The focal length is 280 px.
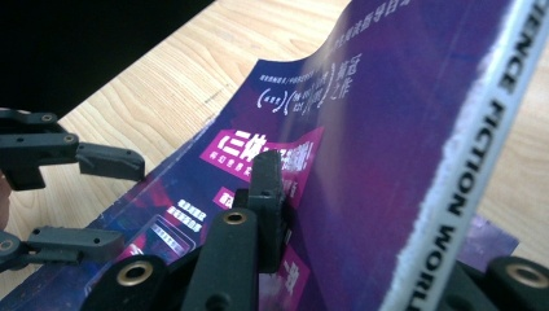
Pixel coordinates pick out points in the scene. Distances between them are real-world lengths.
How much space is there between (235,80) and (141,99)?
0.109 meters

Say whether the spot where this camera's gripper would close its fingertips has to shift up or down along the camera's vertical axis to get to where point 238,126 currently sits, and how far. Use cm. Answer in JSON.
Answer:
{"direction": "up", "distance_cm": 2.8}

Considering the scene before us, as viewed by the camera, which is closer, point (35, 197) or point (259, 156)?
point (259, 156)

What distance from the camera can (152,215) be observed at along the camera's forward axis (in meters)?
0.181

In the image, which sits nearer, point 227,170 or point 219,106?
point 227,170

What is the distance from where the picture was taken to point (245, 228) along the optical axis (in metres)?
0.070

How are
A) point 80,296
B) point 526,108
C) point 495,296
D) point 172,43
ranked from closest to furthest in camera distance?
point 495,296 < point 80,296 < point 526,108 < point 172,43

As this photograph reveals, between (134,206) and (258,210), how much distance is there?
13.9 centimetres

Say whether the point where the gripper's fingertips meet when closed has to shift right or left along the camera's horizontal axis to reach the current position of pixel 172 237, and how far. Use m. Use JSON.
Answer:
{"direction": "left", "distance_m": 0.069}

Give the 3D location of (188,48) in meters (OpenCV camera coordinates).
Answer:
(-0.100, -0.128, 0.333)

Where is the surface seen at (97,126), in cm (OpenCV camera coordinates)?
(-18.8, -3.2, 30.0)

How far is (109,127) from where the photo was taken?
0.293 metres

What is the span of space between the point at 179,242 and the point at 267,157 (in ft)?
0.300

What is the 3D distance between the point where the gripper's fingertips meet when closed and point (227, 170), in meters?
0.076

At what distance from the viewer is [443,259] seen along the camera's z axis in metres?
0.039

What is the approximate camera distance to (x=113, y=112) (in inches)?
12.03

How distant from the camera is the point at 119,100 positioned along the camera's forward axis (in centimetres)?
31.4

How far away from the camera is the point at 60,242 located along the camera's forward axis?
135 millimetres

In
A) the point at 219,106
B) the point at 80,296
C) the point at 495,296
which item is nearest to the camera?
the point at 495,296

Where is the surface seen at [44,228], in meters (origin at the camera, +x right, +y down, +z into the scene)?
(-0.113, 0.036, 0.138)

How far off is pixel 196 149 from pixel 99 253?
8.4 centimetres

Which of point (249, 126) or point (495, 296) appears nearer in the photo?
point (495, 296)

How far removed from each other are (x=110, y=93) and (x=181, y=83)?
3.84 inches

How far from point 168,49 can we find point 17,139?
219mm

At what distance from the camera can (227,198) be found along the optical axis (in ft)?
0.553

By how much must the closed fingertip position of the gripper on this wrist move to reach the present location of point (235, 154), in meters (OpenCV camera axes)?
(-0.033, -0.009, 0.069)

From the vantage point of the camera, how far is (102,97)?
1.074 ft
